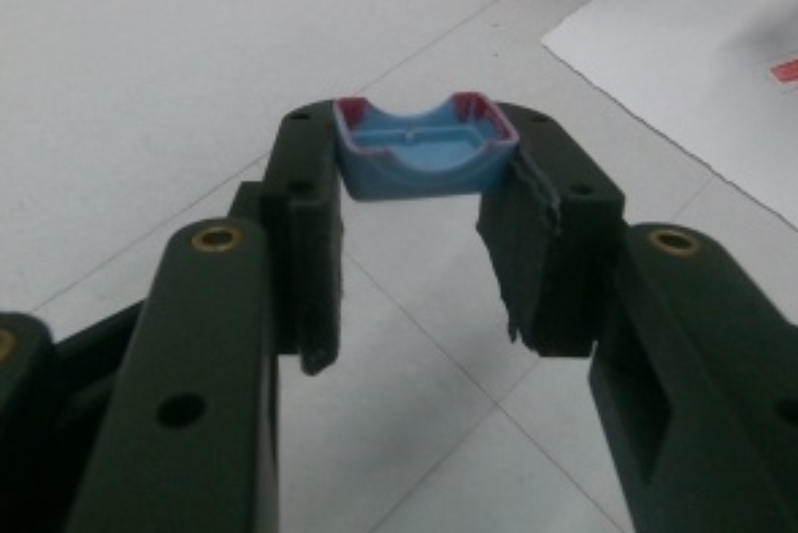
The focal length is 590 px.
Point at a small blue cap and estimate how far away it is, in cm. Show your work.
Position in the image: (423, 144)
Endpoints: (338, 151), (517, 142)
Size in the image = √((517 − 338)² + (151 − 142)²) = 179 px
Physical size ≈ 2.5 cm
Distance from the camera = focal length × physical size ÷ size in the image = 590 × 2.5 ÷ 179 = 8.2 cm
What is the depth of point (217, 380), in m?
0.052
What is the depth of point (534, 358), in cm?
13.8
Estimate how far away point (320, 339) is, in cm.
7.7
